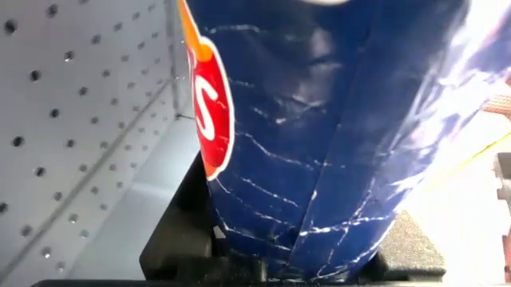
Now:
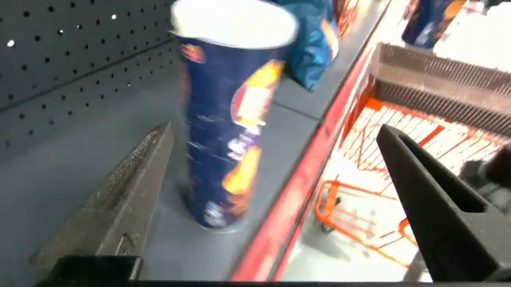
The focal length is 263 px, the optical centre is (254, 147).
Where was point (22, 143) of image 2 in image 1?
out of view
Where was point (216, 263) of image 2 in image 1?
out of view
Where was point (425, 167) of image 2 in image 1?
on the gripper
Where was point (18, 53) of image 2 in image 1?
out of view
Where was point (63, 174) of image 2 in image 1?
out of view
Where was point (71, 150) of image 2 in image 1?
out of view
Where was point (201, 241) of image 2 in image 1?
out of view
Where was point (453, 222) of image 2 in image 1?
on the gripper
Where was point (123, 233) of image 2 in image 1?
on the gripper
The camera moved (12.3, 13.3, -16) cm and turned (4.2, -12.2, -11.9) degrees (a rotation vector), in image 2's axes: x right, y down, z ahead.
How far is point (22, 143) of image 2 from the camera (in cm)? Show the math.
Same point in image 1: out of view, so can't triangulate
Depth by eye ≈ 28.8 cm
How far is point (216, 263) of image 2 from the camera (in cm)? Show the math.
Same point in image 1: out of view, so can't triangulate
Depth by eye ≈ 24.2 cm
